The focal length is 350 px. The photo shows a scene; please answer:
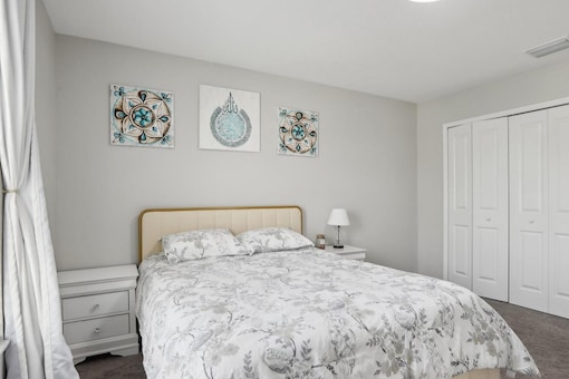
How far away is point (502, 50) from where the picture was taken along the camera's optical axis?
2985 millimetres

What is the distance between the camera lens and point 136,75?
10.3 feet

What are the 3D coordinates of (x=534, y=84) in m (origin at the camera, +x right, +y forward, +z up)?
(2.56, 3.38, 1.07)

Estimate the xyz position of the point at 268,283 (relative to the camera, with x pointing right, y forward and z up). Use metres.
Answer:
(-0.09, 2.02, -0.55)

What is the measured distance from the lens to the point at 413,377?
4.68ft

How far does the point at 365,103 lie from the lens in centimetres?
434

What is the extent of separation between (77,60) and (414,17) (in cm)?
267

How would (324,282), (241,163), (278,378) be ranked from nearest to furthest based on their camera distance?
(278,378) < (324,282) < (241,163)

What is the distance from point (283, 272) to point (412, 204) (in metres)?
2.99

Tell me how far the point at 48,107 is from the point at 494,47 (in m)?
3.60

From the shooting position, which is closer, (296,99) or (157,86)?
(157,86)

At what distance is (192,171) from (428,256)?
327cm

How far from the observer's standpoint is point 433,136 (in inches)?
178

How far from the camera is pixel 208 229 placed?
3232mm

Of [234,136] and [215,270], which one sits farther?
[234,136]

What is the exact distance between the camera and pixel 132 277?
2.64 m

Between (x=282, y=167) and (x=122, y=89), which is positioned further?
(x=282, y=167)

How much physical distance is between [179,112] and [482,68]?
9.92 feet

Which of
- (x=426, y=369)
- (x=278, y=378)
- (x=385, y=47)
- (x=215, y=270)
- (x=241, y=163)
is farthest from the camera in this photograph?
(x=241, y=163)

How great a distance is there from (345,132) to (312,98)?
582 millimetres

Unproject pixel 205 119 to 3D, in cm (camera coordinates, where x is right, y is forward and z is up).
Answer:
(-74, 338, 67)

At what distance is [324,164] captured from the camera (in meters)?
4.04

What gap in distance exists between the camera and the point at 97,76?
9.83 feet
